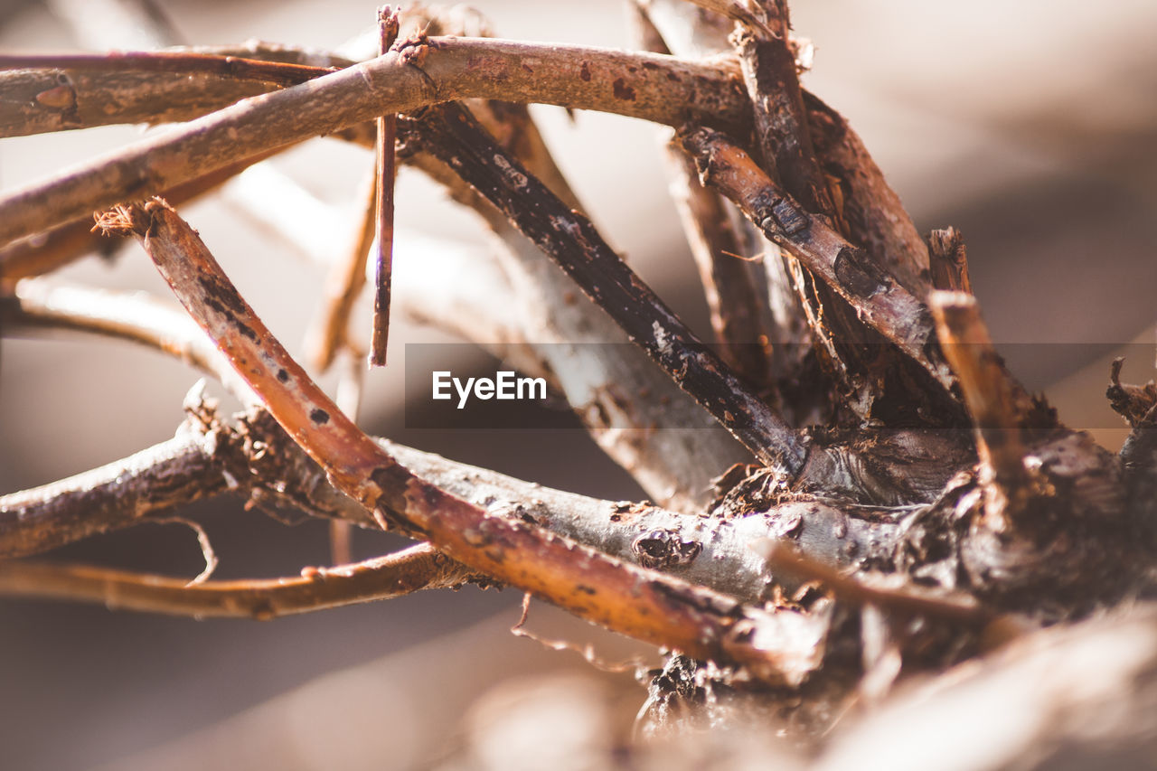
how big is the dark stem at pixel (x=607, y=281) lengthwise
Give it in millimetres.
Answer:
56 mm
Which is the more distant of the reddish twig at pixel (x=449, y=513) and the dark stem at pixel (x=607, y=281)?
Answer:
The dark stem
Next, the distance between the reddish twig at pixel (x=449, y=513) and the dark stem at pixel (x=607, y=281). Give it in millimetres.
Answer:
34 mm
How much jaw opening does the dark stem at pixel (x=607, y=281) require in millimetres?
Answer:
5 mm
